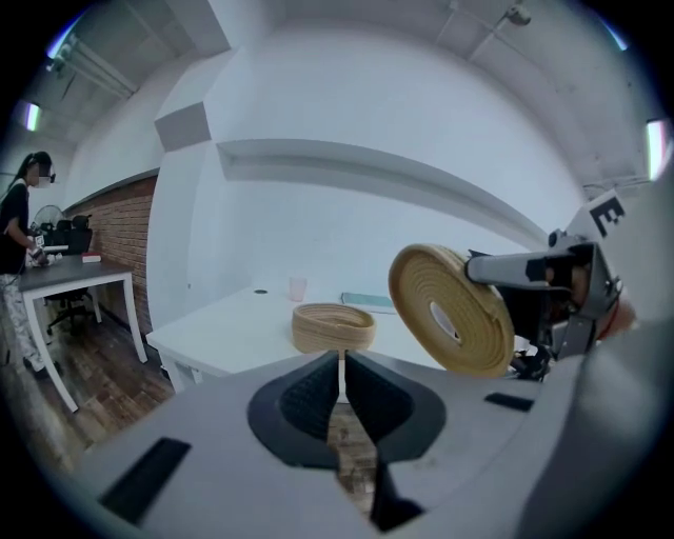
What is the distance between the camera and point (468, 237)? It's 820 mm away.
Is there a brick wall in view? Yes, there is a brick wall on the left side of the room.
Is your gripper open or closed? Closed, or very nearly so.
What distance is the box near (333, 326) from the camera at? 316 mm.
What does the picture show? A wide-angle view of a white room shows a tan woven basket on a white table, another gripper on the right holding a round tan woven piece, and a person standing by a grey table on the left.
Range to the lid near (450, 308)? 179 mm.
